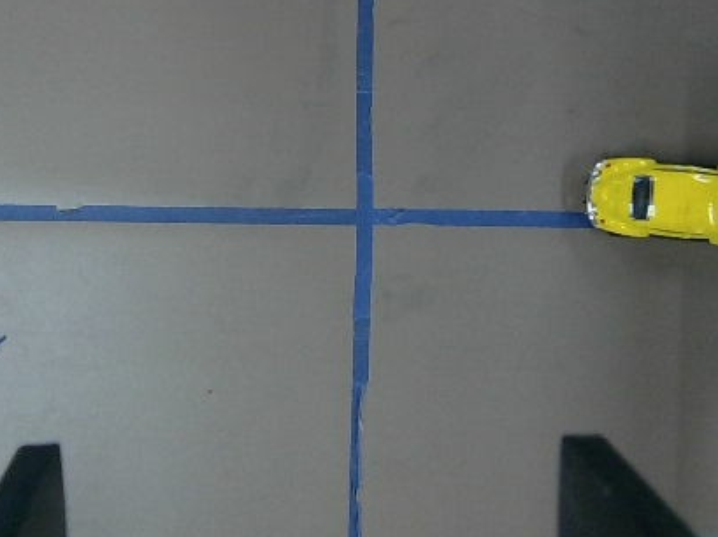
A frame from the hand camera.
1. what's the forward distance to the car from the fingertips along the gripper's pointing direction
31.4 centimeters.
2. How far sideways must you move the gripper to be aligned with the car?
Right by 21.5 centimeters.
